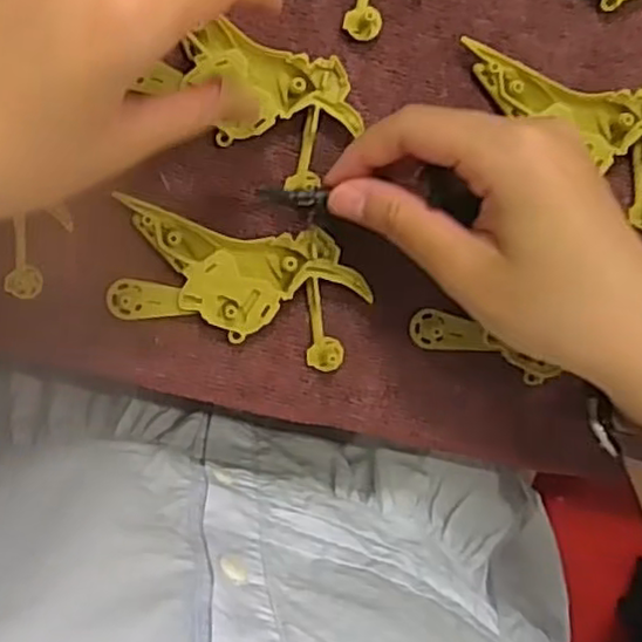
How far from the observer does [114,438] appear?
35.3cm

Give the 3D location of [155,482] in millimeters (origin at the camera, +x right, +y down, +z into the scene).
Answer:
(-73, 68, 326)

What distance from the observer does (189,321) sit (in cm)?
30.1

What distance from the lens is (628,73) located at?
333 millimetres

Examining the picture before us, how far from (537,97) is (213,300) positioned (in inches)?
6.13

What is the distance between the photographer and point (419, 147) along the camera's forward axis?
25.3 centimetres

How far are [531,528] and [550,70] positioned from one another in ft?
0.92

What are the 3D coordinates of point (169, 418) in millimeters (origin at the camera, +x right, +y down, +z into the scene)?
(-79, 48, 381)

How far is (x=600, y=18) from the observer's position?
0.33 m

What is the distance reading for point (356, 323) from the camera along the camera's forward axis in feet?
1.04

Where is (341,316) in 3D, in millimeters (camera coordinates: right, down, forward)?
(6, -3, 315)

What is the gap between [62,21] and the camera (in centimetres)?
17.7

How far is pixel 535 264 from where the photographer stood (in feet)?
0.79

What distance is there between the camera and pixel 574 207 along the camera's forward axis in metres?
0.24

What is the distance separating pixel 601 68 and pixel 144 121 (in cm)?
20.6

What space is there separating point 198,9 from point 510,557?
36.9 cm
